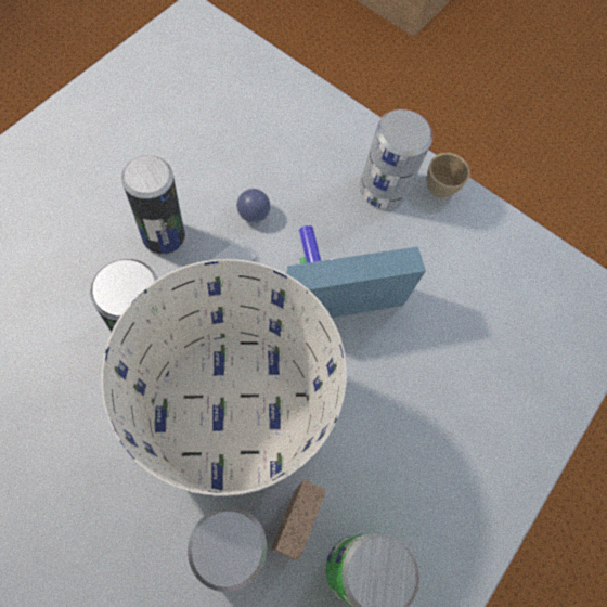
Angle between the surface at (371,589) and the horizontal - 0°
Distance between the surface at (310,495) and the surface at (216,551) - 9.3 cm
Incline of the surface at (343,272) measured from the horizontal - 0°
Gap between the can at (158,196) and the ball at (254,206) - 6.9 cm
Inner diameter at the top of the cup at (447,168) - 4.9 cm
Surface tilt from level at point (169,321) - 84°
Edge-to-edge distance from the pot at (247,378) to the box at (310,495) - 1.1 cm
